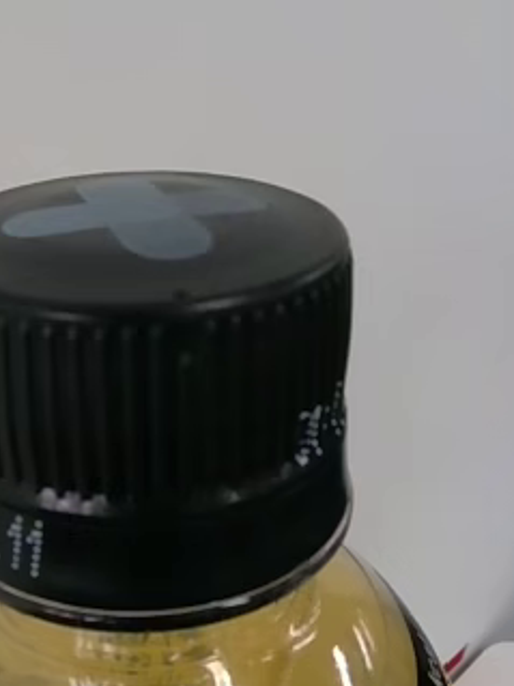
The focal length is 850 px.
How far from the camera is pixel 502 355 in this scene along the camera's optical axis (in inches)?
18.06

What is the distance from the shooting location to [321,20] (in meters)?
0.274

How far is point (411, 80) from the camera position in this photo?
31.7cm

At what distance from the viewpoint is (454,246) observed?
0.378m

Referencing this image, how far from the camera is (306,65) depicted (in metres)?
0.274

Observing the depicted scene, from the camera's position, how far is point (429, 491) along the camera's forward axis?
45.7 cm

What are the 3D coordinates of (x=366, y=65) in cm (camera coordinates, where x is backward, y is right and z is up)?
(-29.6, 3.6, 9.2)

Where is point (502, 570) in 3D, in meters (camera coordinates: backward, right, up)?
(-0.623, 0.177, -0.167)

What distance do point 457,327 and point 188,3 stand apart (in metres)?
0.223

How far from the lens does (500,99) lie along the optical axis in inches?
14.44

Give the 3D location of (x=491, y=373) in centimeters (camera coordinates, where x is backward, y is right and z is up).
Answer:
(-45.7, 12.2, -1.7)

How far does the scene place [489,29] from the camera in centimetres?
34.7

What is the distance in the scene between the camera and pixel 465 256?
1.282ft
